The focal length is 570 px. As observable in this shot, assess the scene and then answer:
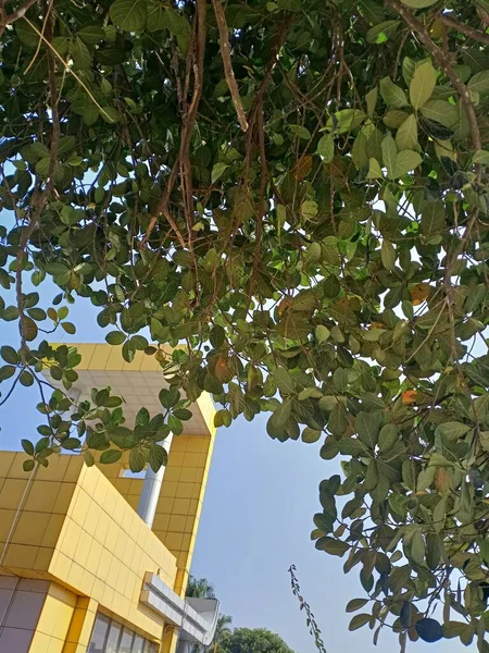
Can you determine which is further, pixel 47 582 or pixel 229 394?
pixel 47 582

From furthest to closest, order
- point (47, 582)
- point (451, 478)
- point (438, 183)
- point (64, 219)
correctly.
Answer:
point (47, 582) → point (64, 219) → point (438, 183) → point (451, 478)

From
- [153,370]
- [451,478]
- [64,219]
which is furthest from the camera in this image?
[153,370]

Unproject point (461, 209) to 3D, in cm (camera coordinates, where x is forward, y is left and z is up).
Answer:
(113, -43, 23)

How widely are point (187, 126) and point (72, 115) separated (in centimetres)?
53

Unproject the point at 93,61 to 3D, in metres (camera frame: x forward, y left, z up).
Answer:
(1.30, 0.35, 0.61)

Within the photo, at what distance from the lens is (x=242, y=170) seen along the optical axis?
1.30m

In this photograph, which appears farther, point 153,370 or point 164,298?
point 153,370

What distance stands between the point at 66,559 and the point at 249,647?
20.0m

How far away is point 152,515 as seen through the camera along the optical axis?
28.2 feet

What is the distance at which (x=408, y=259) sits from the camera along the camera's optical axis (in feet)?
3.59

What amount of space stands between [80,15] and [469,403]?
1034mm

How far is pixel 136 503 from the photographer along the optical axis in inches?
389

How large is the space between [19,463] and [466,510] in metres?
6.10

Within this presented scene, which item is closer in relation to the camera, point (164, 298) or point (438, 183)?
point (438, 183)

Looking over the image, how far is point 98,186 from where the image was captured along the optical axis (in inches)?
62.4

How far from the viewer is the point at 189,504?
33.4ft

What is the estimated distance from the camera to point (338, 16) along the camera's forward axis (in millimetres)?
1099

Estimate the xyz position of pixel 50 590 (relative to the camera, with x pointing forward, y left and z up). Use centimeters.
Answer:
(552, 189, -257)

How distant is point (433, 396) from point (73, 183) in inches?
45.4

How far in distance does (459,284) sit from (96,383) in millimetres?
8827

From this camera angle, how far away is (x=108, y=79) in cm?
136

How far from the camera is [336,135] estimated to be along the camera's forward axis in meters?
1.01
